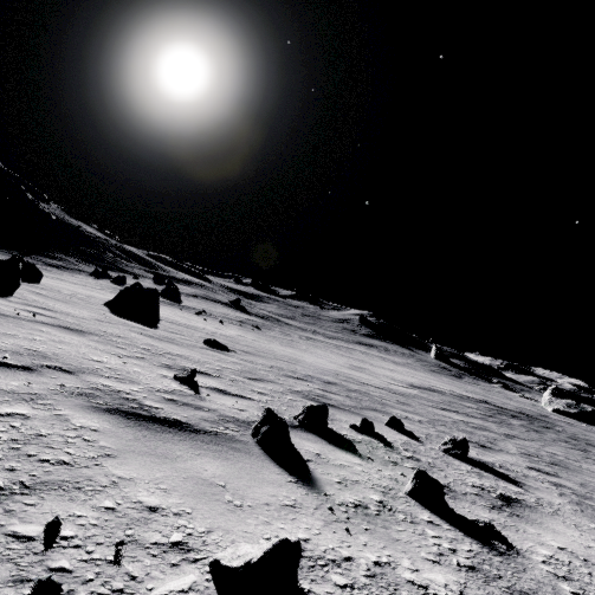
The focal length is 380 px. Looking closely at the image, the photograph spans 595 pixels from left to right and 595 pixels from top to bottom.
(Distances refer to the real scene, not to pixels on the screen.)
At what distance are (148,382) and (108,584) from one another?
2.98 meters

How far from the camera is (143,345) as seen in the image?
650 cm

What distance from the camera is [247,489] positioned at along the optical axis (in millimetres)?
2119

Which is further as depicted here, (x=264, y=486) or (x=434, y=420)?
(x=434, y=420)

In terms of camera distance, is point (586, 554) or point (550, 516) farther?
point (550, 516)

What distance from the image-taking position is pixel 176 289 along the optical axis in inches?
1400

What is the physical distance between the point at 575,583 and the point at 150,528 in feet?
8.15

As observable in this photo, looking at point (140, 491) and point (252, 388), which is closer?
point (140, 491)

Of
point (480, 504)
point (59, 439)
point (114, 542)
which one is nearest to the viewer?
point (114, 542)

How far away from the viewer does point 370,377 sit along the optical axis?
17.9 metres

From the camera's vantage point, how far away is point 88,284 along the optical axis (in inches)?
1055

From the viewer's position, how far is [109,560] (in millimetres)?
1230

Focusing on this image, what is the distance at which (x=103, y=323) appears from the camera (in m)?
8.02

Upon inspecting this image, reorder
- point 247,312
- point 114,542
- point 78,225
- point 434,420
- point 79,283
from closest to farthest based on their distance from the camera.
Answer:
1. point 114,542
2. point 434,420
3. point 79,283
4. point 247,312
5. point 78,225

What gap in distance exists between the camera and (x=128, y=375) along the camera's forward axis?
3966mm

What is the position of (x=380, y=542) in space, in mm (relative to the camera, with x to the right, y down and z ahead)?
(433, 1295, 1978)

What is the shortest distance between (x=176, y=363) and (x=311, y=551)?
4.50 m

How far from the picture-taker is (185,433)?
8.91 feet

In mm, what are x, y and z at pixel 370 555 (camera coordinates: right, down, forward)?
(351, 1250, 1810)

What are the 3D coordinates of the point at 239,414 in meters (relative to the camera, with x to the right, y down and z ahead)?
(-0.59, 1.20, 3.80)

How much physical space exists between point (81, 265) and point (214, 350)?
40.0 meters

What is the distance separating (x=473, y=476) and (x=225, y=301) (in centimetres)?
5065

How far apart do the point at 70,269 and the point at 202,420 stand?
40.5m
